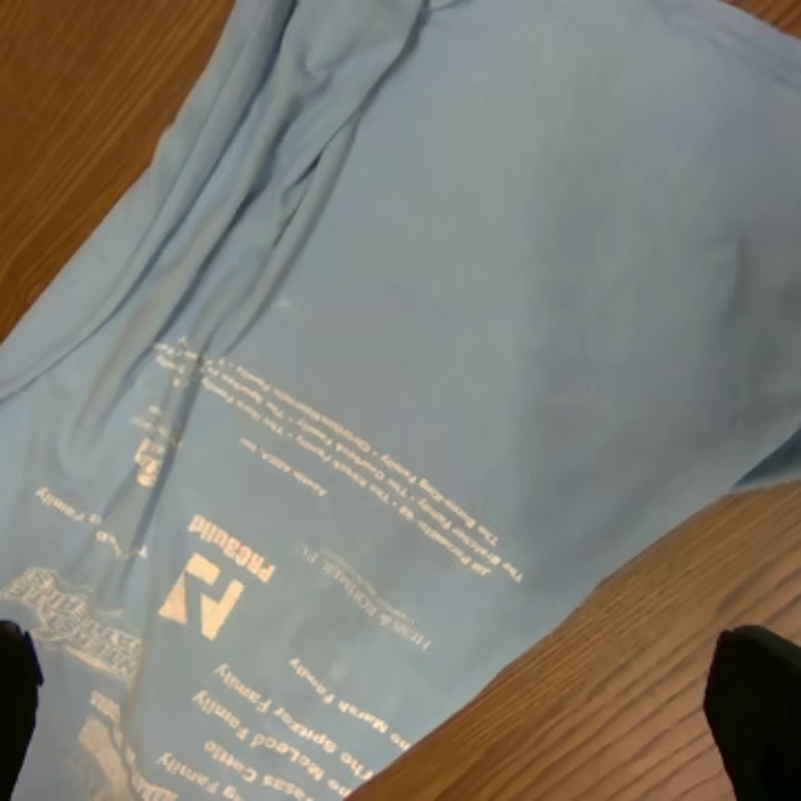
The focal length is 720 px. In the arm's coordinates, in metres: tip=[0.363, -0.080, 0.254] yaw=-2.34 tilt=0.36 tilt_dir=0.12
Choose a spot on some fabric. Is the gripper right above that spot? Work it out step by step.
Fabric: at (544, 265)
Spot straight below the gripper: (531, 365)
Gap right in the image ≈ 0.004 m
Gap up in the image ≈ 0.046 m
Image right, in the arm's axes = (cos(yaw), sin(yaw)) = (cos(-2.34), sin(-2.34)) = (-0.696, -0.718)
Image up, in the arm's axes = (-sin(yaw), cos(yaw)) = (0.718, -0.696)
Move = gap right * image right + gap up * image up = 0.004 * (-0.696, -0.718) + 0.046 * (0.718, -0.696) = (0.030, -0.035) m
New position = tip + move = (0.363, -0.080) + (0.030, -0.035) = (0.393, -0.115) m
Distance to move = sqrt(0.030^2 + (-0.035)^2) = 0.046 m
Lined up (within 0.02 m)? 0.046 >= 0.02, so no
